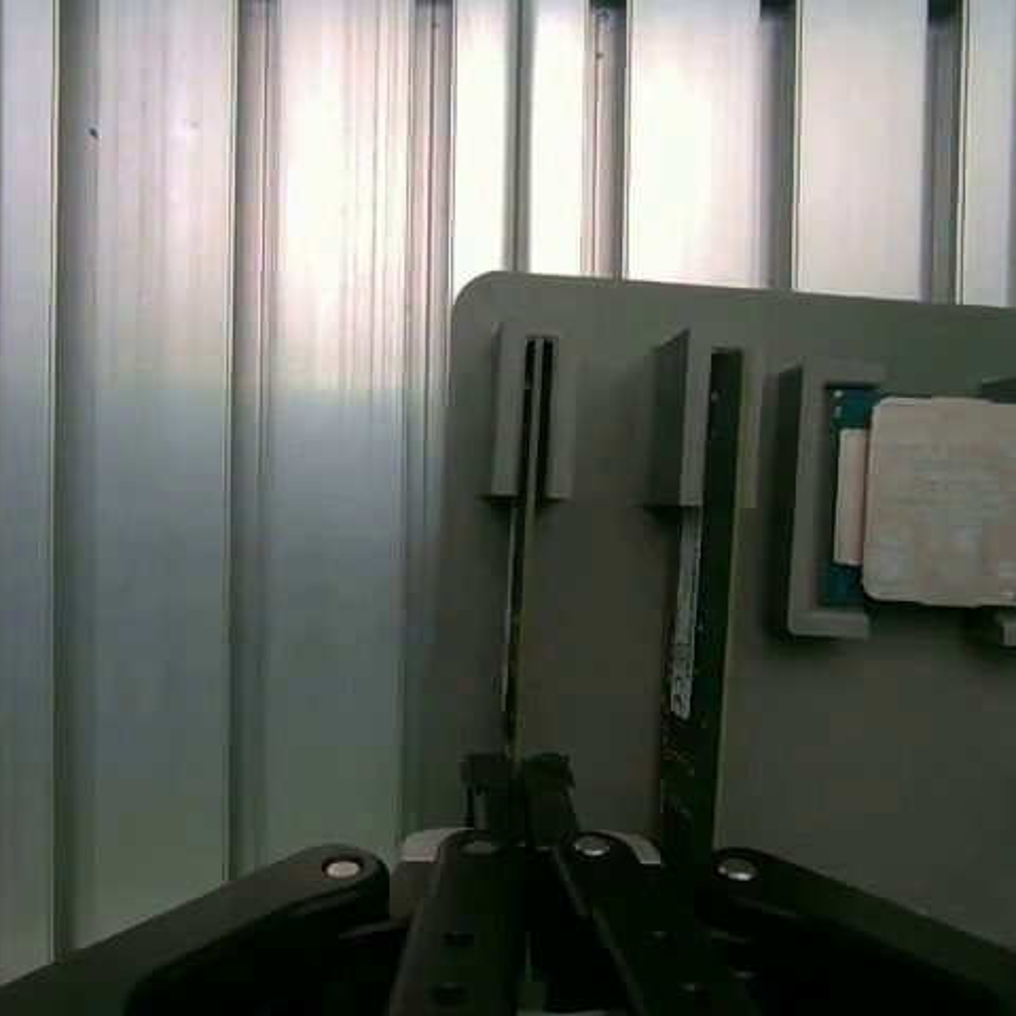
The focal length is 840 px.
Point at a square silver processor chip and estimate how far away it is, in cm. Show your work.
Location: (953, 538)
Endpoints: (952, 604), (962, 399)
Size in the image = sqrt((962 - 952)^2 + (604 - 399)^2) = 205 px
Real size: about 4.3 cm
Depth = focal length * real size / size in the image = 840 * 4.3 / 205 = 17.6 cm
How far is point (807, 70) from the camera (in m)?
0.191
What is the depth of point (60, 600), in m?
0.186
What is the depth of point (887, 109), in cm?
19.2
